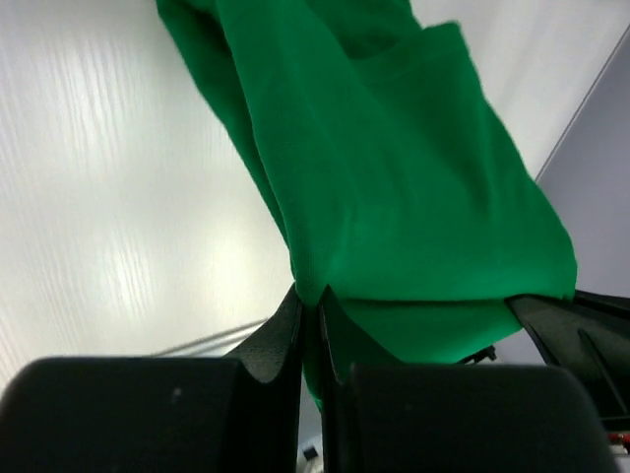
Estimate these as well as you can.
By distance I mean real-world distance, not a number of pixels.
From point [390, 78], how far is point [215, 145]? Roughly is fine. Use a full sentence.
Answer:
The straight-line distance between point [390, 78] and point [215, 145] is 0.15 m.
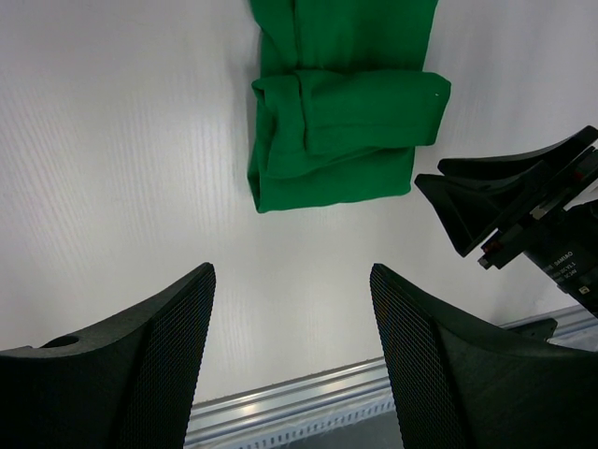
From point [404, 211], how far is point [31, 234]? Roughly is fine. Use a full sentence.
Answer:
The straight-line distance between point [404, 211] and point [31, 234] is 0.34 m.
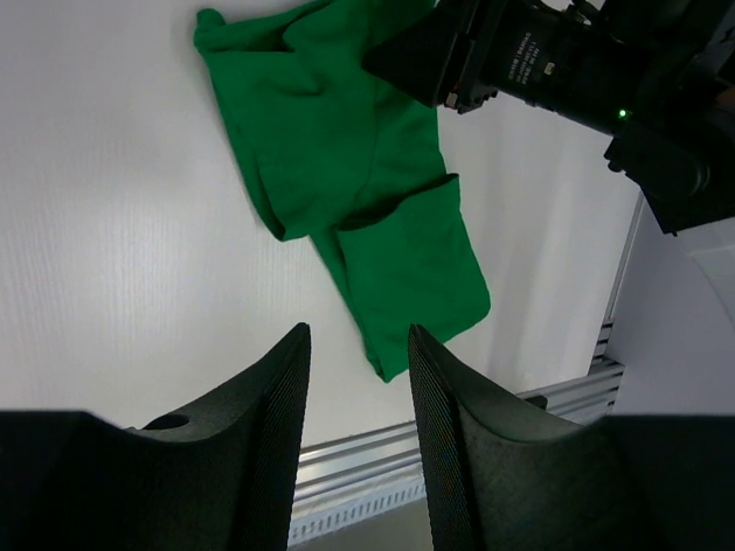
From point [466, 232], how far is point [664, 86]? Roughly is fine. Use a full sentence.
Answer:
The straight-line distance between point [466, 232] and point [664, 86] is 0.25 m.
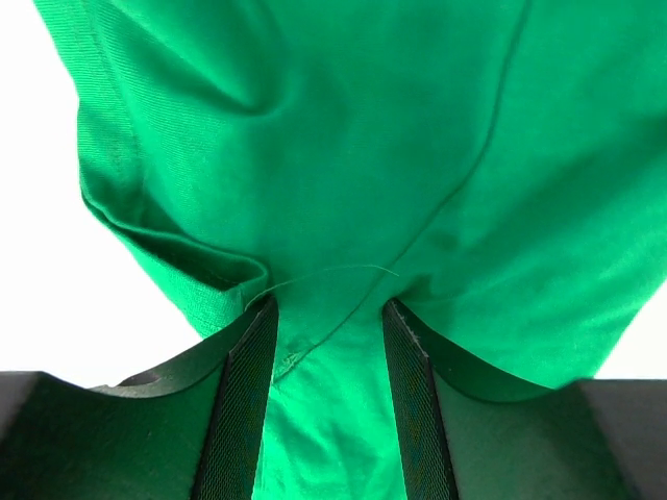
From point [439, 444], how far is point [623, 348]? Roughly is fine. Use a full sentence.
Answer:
The straight-line distance between point [439, 444] and point [623, 348] is 0.11 m.
